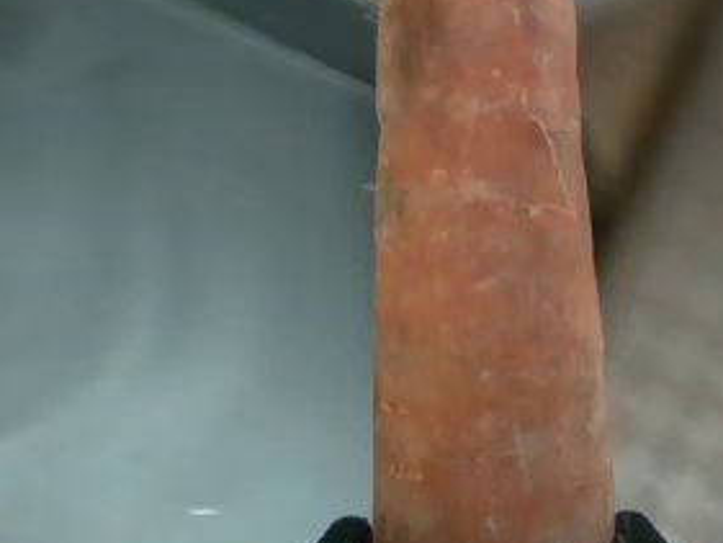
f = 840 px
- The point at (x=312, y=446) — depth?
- 8.6 inches from the camera.
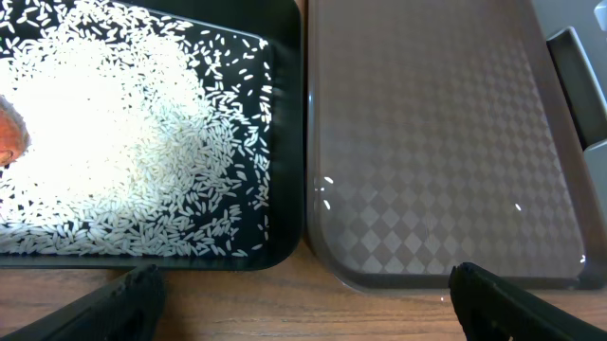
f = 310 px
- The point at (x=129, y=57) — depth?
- 7.9 inches from the camera.
